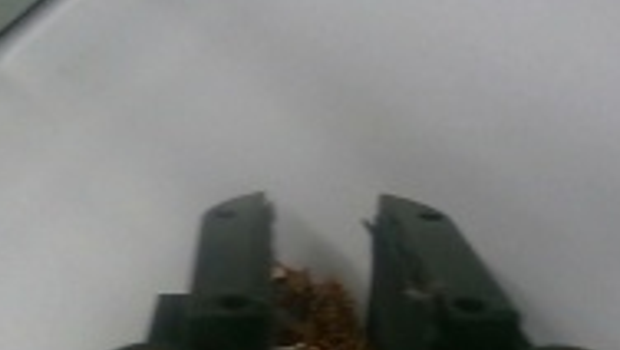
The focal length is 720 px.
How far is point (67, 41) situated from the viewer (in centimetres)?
13.5

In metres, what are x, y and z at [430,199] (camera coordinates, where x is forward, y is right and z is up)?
(0.122, 0.020, -0.004)

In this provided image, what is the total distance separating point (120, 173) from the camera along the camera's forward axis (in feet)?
0.404

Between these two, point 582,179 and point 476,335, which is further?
point 582,179

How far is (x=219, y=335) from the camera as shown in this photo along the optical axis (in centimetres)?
7.1

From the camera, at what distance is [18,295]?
11.3 cm

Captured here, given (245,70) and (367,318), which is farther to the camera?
(245,70)

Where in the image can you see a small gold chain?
[321, 341]

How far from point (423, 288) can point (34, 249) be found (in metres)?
0.070

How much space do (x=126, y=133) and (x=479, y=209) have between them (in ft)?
0.204

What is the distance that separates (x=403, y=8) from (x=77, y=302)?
80 mm

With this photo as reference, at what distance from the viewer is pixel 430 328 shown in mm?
75

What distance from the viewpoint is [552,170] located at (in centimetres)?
12.5

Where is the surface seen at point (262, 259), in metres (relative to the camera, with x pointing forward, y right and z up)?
(0.083, -0.006, -0.010)

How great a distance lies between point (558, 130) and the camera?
128 millimetres

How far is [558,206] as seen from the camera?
122mm

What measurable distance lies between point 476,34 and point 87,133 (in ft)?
0.240
